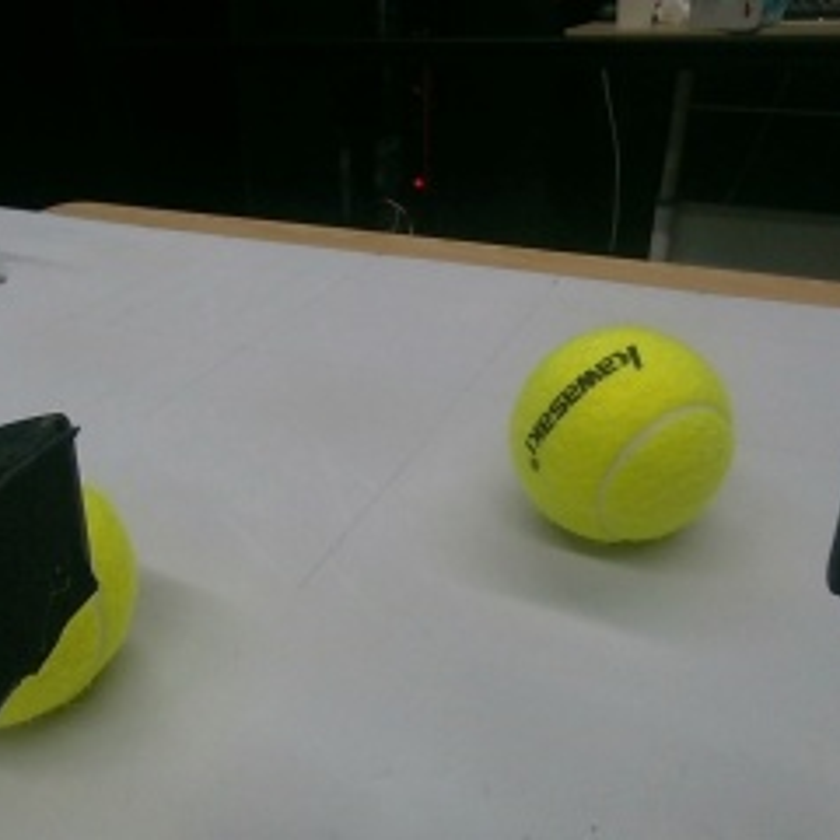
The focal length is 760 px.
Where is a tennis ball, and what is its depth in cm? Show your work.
Pixel: (621, 421)
Opposite edges: (512, 434), (733, 434)
Span in pixels = 733 - 512 = 221 px
Real span ≈ 6.2 cm
Depth = focal length × real span / span in pixels = 760 × 6.2 / 221 = 21.3 cm
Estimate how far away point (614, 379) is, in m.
0.212
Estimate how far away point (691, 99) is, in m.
1.427
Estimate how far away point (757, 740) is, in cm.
18.2
